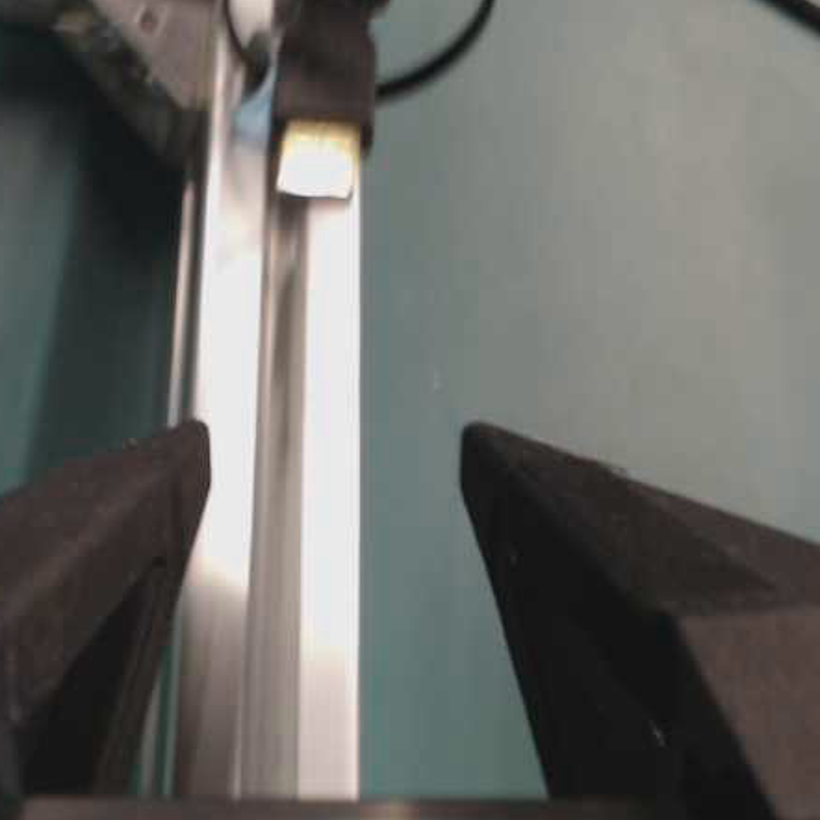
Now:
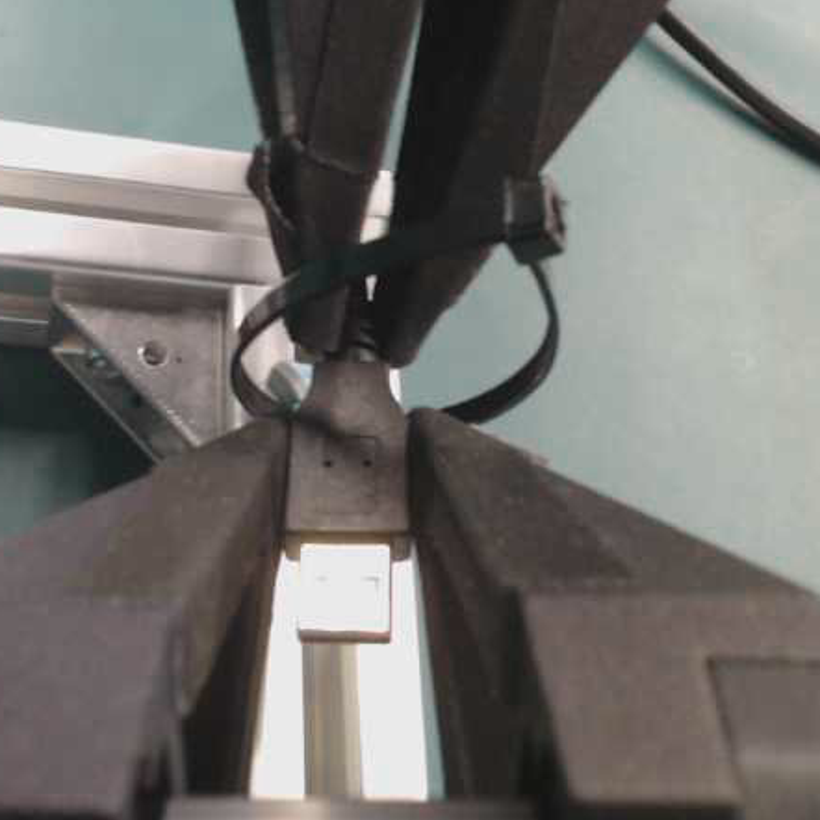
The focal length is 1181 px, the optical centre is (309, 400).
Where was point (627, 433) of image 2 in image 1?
[553, 175]
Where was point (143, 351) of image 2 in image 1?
[140, 17]
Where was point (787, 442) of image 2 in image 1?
[690, 202]
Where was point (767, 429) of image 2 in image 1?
[673, 189]
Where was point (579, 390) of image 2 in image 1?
[514, 135]
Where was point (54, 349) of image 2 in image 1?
[56, 27]
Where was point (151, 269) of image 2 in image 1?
out of view
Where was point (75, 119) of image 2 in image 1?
out of view
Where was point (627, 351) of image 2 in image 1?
[559, 109]
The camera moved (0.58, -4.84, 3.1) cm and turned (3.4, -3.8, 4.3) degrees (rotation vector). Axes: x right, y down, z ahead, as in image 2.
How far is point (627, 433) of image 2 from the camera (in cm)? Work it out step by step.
Same point in image 1: (553, 175)
Lens distortion: small
With the camera's turn undone = (553, 175) rotated by (-3.4, 3.8, -4.3) degrees = (618, 223)
Parallax in y = 223 - 433 = -210 px
Pixels from centre = 223 - 400 = -177 px
Depth = (focal length * move down - pixels from centre * move ahead) / parallax = (1181 * (-4.84) - (-177) * 3.1) / (-210) = (-5716.04 - (-548.7)) / (-210) = -5167.34 / (-210) = 24.6 cm
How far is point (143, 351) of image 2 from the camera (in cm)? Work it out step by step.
Same point in image 1: (140, 17)
Lens distortion: small
With the camera's turn undone = (140, 17) rotated by (-3.4, 3.8, -4.3) degrees = (197, 106)
Parallax in y = 106 - 351 = -245 px
Pixels from centre = 106 - 400 = -294 px
Depth = (focal length * move down - pixels from centre * move ahead) / parallax = (1181 * (-4.84) - (-294) * 3.1) / (-245) = (-5716.04 - (-911.4)) / (-245) = -4804.64 / (-245) = 19.6 cm
